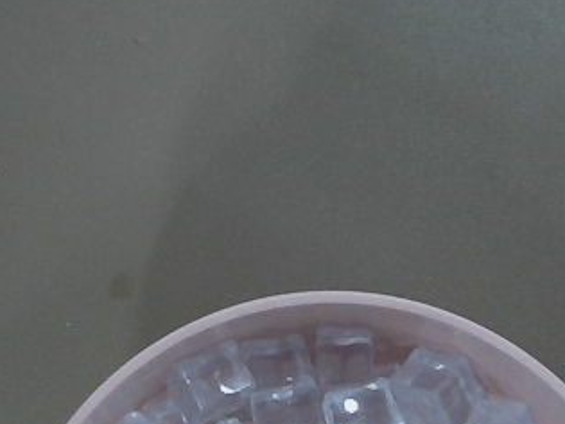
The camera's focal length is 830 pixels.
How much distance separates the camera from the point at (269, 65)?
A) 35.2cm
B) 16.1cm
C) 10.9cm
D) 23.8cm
A
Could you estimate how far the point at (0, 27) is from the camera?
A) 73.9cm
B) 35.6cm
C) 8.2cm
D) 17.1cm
B
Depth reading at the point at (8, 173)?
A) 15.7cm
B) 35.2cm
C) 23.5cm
B
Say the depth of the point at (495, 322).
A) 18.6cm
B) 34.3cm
B
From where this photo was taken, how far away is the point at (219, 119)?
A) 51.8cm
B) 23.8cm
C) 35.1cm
C
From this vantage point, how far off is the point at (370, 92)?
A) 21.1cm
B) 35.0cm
B
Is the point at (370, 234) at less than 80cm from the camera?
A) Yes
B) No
A
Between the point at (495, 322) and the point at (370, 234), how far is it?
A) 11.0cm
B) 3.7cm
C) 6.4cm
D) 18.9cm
C
